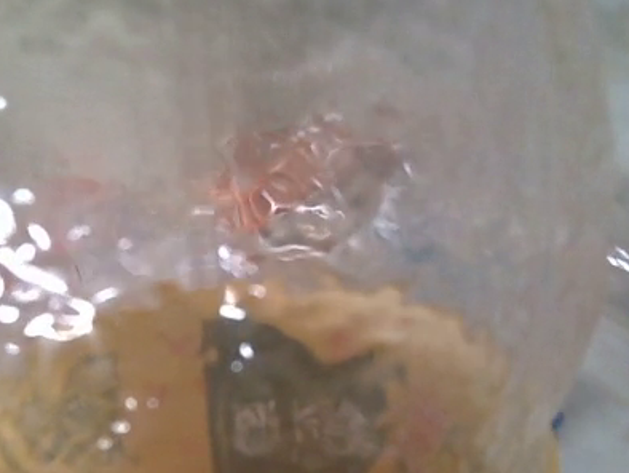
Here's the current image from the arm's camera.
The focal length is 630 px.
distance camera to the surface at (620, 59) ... 40.3 cm
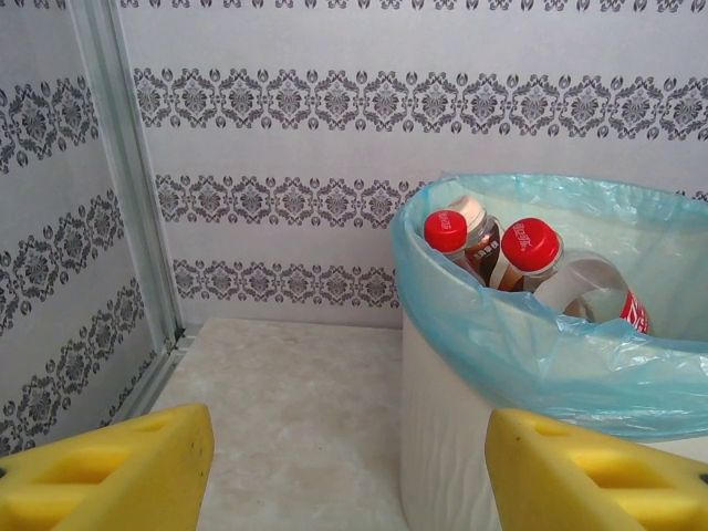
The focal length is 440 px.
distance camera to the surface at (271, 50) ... 51.4 cm
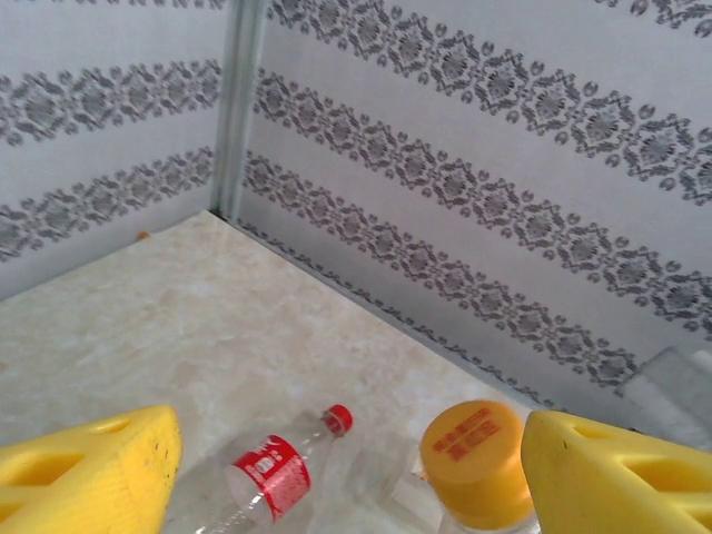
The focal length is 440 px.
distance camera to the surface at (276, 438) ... 39.5 cm
